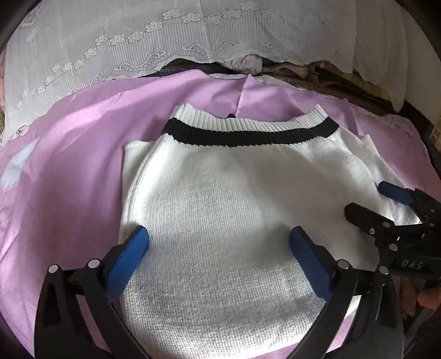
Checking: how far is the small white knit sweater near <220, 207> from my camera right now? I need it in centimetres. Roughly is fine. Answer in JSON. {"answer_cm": 12}
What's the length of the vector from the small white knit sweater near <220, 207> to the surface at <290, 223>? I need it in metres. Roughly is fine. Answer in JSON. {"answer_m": 0.05}
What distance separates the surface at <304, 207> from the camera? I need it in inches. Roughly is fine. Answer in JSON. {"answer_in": 5}
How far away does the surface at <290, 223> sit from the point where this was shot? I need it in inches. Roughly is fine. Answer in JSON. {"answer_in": 5}
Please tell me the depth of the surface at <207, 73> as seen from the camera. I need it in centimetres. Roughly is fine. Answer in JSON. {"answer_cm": 43}
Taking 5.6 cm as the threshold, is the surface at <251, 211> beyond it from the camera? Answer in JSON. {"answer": true}
